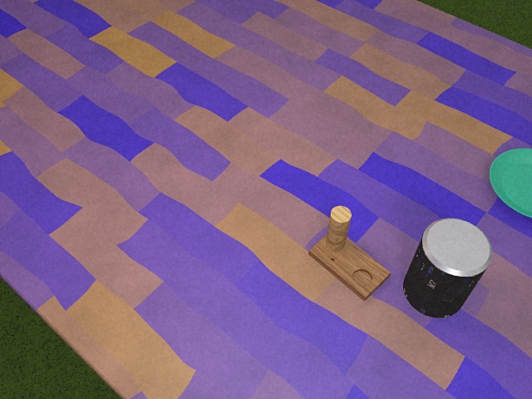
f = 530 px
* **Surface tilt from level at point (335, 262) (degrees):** 3
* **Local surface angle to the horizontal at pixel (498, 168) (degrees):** 30
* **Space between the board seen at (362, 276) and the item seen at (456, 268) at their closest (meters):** 0.02
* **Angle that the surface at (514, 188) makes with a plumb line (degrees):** 90
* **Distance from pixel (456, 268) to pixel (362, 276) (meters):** 0.14
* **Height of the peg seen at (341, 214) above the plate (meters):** 0.07
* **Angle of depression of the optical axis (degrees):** 53
